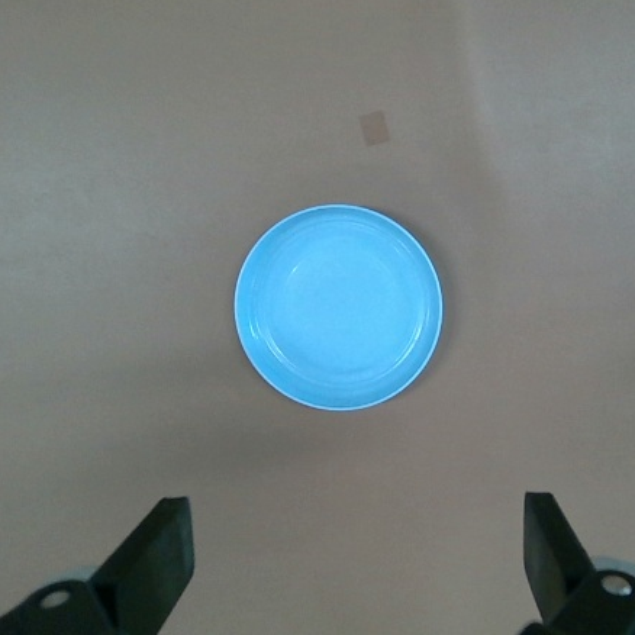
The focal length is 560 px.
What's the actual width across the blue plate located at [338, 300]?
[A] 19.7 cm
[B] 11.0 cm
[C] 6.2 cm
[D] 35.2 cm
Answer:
A
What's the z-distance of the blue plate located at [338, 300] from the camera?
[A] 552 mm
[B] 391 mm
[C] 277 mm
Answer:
A
